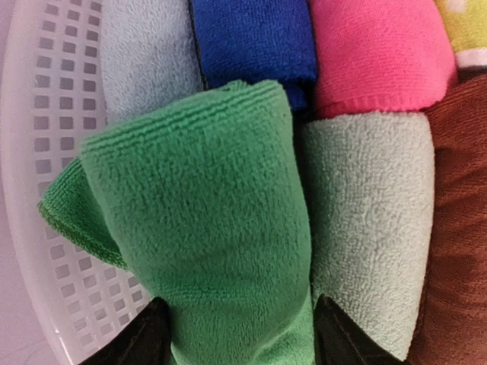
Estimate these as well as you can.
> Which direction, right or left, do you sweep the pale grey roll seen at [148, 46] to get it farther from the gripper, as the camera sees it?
left
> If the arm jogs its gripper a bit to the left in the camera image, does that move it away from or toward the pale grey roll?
toward
